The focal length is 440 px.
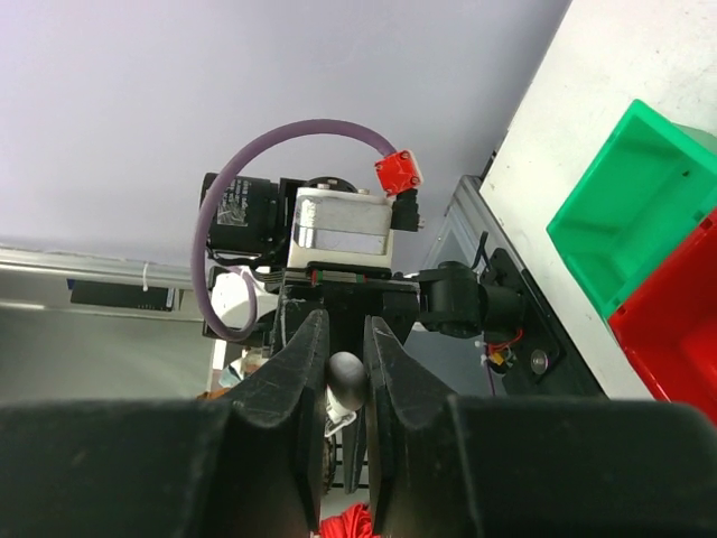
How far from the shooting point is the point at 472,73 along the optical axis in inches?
26.33

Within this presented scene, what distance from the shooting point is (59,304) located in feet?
9.728

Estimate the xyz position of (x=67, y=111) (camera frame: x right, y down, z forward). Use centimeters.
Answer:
(-41.6, -22.5, 62.9)

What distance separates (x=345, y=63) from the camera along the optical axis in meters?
0.637

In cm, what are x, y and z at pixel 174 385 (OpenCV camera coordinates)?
(-118.0, 76.3, 284.7)

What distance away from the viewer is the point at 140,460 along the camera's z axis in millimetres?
30

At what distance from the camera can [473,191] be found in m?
0.753

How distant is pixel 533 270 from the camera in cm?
58.4

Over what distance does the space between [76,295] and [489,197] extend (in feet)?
2.606

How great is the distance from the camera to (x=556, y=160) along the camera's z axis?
564 mm

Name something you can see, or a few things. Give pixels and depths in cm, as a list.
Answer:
- green bin (633, 206): 42.7 cm
- red bin (672, 337): 37.5 cm

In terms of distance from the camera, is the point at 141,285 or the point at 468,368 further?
the point at 141,285

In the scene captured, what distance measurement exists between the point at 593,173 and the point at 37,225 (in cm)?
83.9

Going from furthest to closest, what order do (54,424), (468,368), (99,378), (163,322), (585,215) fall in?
(163,322), (99,378), (468,368), (585,215), (54,424)

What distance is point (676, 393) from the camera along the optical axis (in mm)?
344

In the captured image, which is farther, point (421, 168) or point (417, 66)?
point (421, 168)

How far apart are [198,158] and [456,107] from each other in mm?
420

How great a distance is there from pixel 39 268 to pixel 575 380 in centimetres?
85.9
